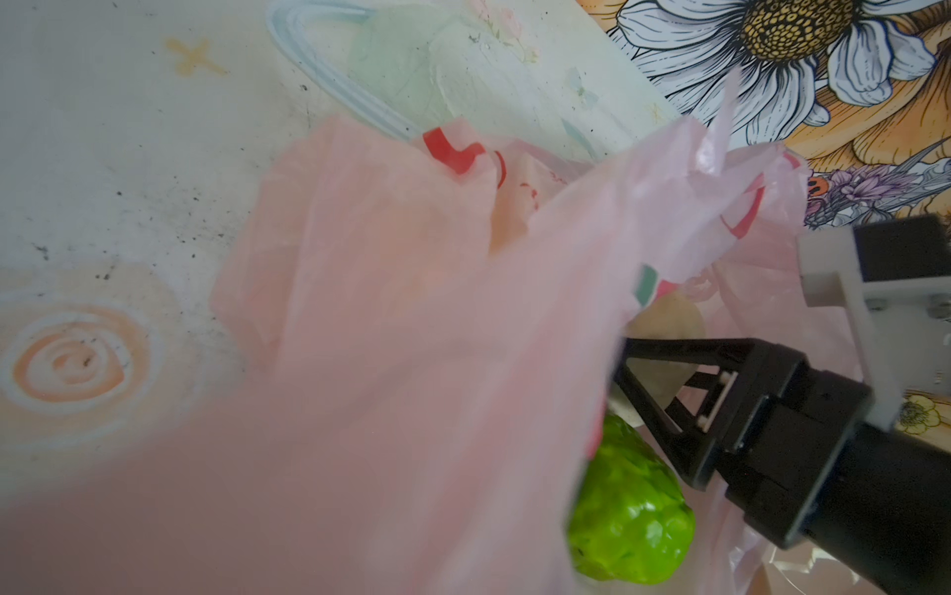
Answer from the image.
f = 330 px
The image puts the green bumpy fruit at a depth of 14 centimetres.
